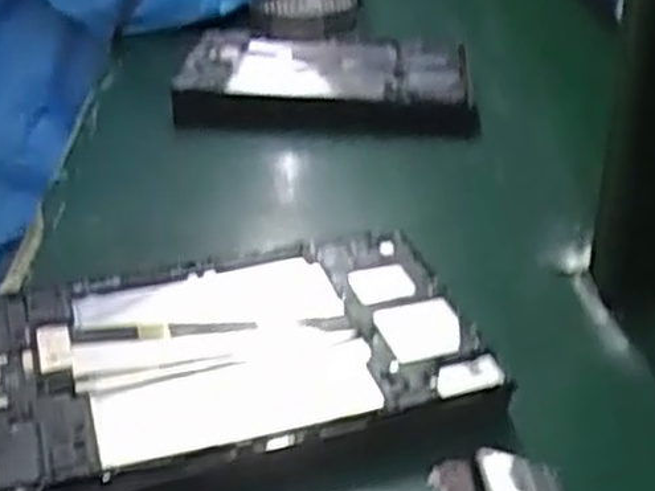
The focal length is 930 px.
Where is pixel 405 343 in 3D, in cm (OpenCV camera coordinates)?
(4.0, 5.1, 48.3)

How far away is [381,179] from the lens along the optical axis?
762 mm

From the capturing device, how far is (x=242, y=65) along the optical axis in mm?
829

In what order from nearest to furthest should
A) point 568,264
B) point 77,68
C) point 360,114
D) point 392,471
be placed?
point 392,471 < point 568,264 < point 360,114 < point 77,68

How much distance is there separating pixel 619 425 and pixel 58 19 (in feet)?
2.183

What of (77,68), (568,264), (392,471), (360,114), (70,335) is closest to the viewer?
(392,471)

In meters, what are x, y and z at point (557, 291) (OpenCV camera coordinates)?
(0.140, 0.028, 0.567)

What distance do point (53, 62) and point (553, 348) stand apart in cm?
64.5

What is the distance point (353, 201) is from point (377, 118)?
0.074 metres

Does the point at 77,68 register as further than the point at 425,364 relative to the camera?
Yes

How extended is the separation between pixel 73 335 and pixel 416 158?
14.12 inches

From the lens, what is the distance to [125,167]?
0.780 metres

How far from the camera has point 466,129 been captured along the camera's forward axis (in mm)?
739

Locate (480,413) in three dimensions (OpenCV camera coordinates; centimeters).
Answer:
(7.4, 8.1, 44.9)

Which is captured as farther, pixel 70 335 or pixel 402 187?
pixel 402 187

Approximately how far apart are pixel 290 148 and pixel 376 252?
0.236 meters

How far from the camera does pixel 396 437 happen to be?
1.435 feet

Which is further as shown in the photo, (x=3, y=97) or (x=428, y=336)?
(x=3, y=97)

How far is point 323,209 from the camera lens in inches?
30.63

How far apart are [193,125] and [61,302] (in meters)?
0.303

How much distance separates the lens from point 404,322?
49.8 centimetres

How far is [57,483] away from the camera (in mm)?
393

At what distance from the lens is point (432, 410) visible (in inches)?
17.53
